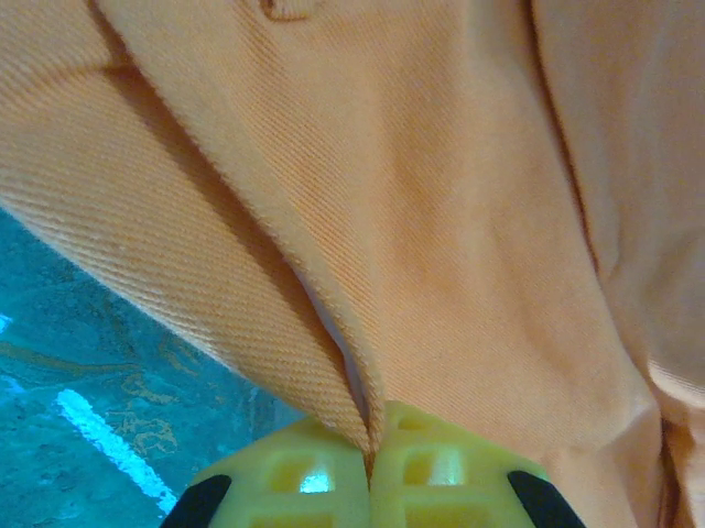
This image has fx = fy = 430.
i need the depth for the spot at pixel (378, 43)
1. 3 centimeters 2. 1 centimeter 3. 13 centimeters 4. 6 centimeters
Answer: 3. 13 centimeters
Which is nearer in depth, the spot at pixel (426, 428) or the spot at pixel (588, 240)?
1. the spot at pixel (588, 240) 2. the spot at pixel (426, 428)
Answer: 2. the spot at pixel (426, 428)
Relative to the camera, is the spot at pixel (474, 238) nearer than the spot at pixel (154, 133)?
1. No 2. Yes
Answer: 1. No
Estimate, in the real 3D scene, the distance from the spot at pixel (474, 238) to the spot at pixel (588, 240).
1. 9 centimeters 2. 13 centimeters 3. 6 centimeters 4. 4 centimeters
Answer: 3. 6 centimeters
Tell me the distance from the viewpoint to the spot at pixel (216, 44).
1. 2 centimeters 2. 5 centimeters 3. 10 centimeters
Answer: 3. 10 centimeters
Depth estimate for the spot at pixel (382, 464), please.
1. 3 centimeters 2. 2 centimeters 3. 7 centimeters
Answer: 3. 7 centimeters
